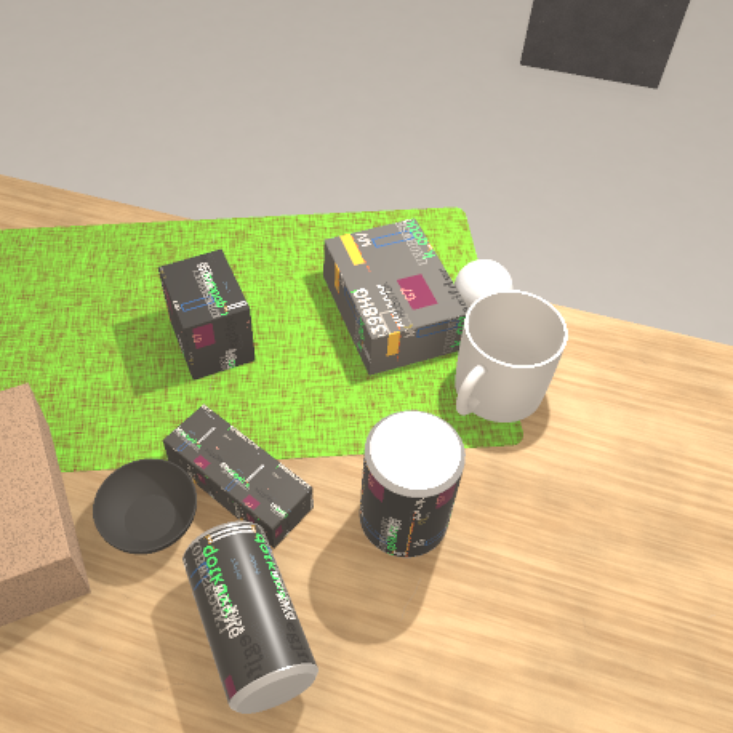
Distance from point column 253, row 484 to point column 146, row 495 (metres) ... 0.100
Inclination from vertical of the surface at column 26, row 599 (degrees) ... 0
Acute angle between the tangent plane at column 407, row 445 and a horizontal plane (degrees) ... 0
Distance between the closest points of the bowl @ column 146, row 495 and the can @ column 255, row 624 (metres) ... 0.019
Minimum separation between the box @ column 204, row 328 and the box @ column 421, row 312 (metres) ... 0.097
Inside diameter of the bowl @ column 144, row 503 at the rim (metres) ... 0.081
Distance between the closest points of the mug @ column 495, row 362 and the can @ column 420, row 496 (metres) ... 0.059
